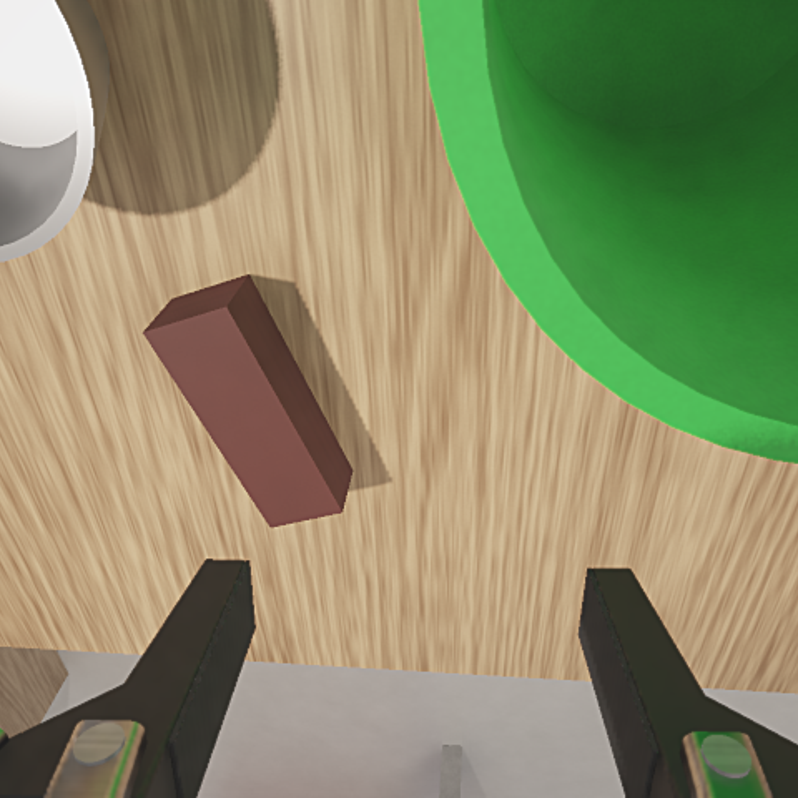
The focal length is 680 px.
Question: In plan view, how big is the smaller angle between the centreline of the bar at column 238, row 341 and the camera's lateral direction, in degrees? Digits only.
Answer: 69

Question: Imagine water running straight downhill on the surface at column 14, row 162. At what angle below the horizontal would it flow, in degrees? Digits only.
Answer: 68

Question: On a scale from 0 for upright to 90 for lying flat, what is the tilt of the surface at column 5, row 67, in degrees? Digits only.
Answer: 90

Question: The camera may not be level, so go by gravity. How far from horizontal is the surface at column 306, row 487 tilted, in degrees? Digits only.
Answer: 0

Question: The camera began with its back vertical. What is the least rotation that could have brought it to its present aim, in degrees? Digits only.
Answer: 55

